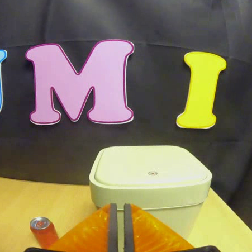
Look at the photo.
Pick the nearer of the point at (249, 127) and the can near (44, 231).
The can near (44, 231).

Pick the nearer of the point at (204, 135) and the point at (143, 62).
The point at (143, 62).

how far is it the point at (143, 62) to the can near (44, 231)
0.595 meters.

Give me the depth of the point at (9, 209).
0.486 meters.

